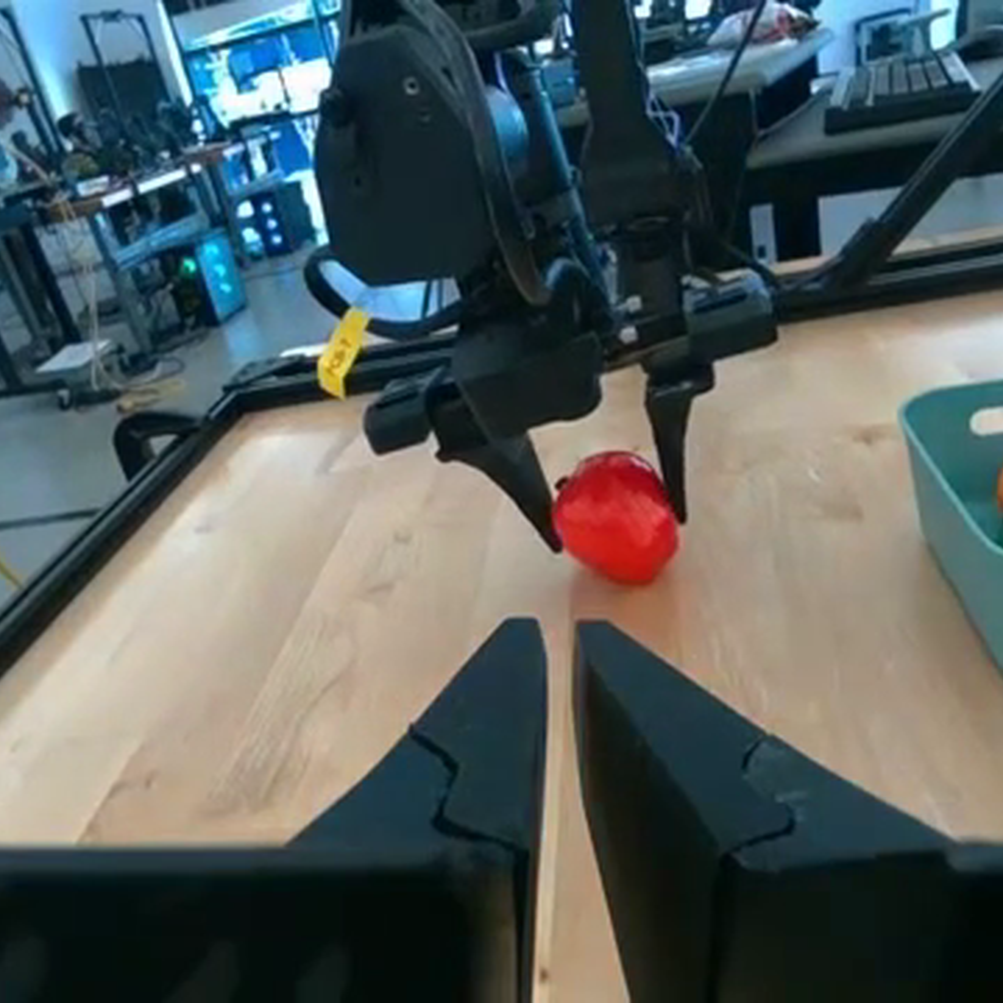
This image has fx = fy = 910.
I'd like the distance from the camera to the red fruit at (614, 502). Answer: 410 millimetres
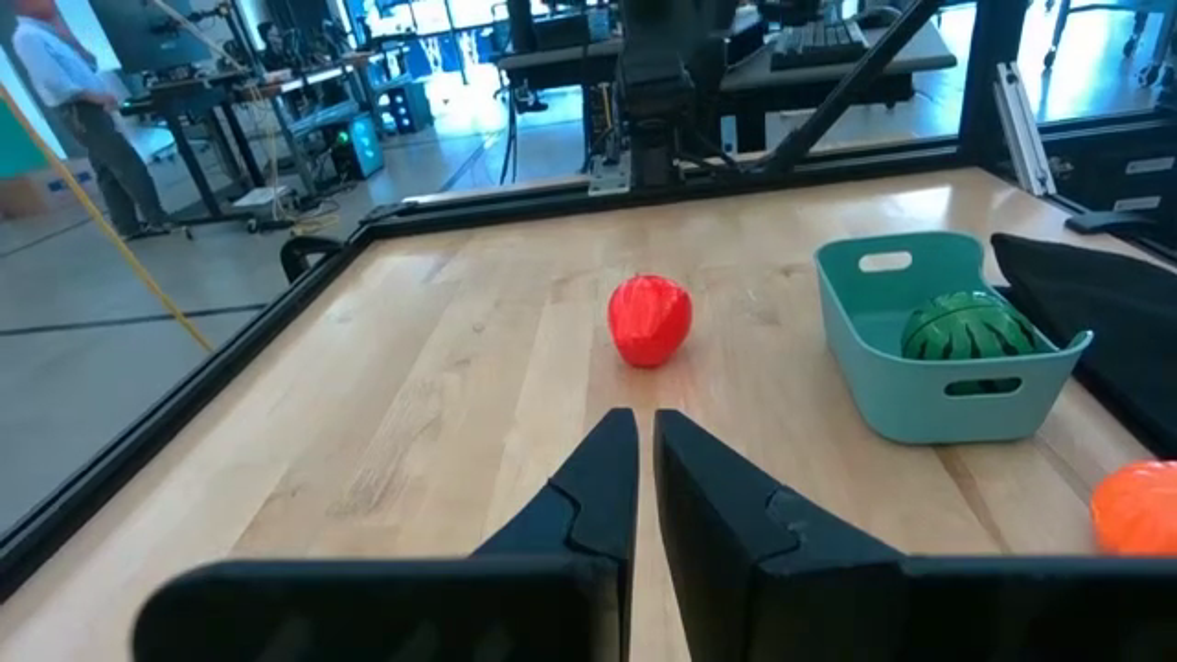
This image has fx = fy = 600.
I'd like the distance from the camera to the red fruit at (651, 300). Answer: 405 millimetres
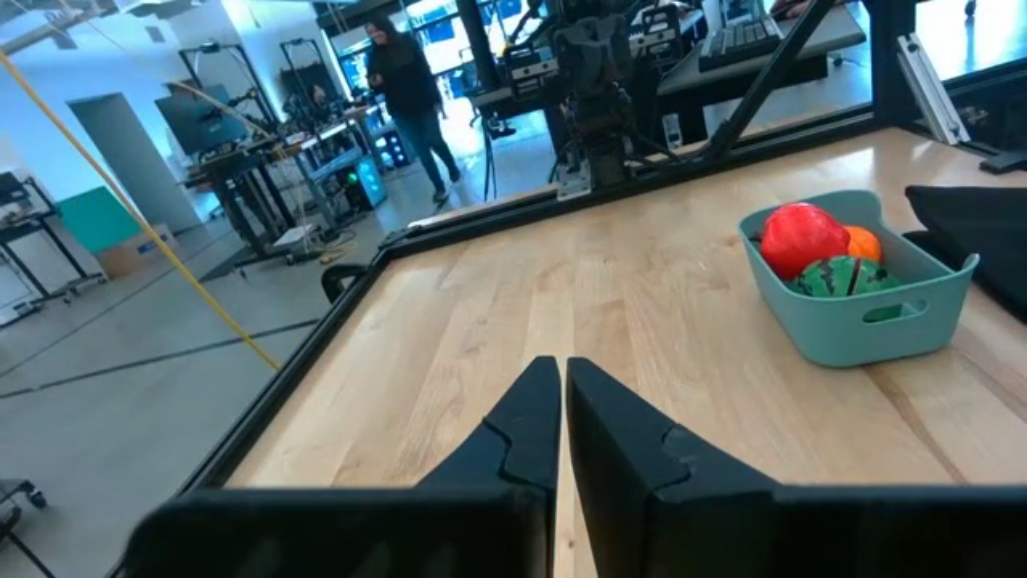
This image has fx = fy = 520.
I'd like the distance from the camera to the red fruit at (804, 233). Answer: 361 millimetres
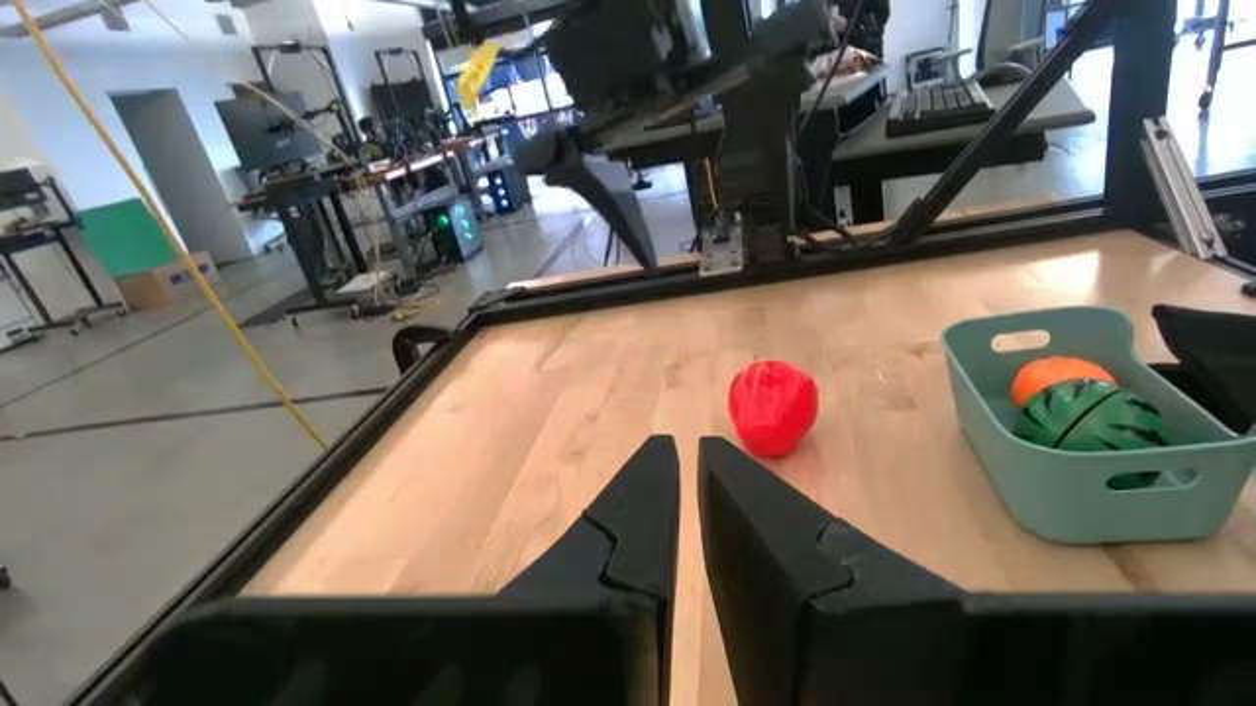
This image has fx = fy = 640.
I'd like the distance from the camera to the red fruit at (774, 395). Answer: 411 millimetres
